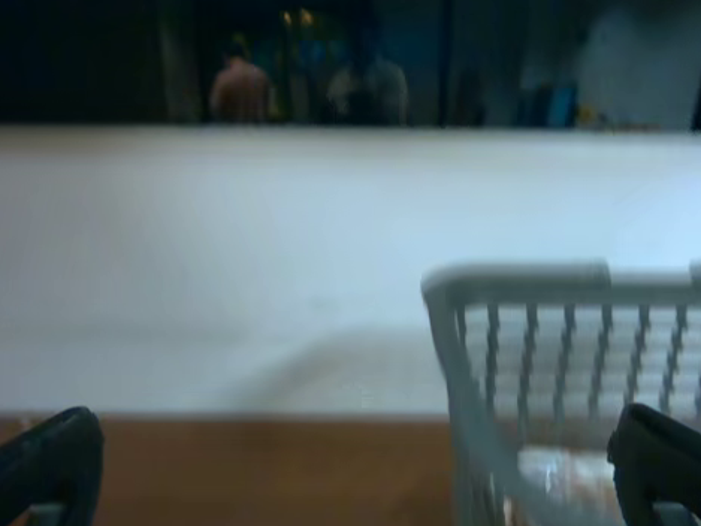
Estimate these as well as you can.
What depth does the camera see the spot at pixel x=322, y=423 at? 689 mm
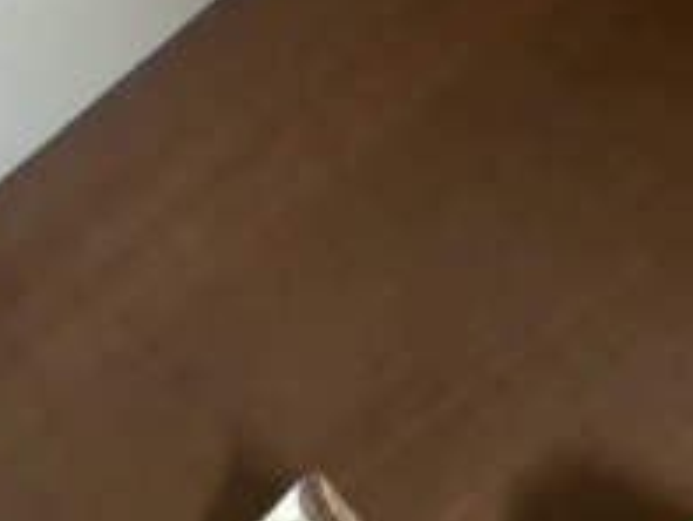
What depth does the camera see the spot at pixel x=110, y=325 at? 621 mm
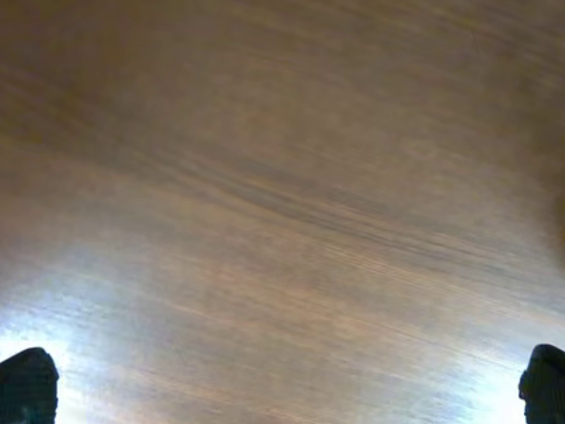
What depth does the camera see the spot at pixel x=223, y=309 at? 389 mm
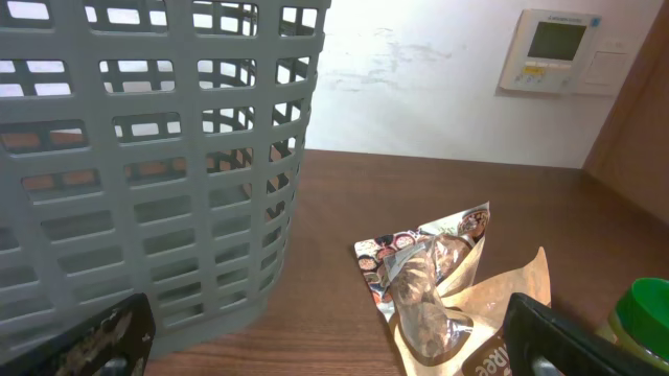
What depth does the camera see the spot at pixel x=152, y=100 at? 132 mm
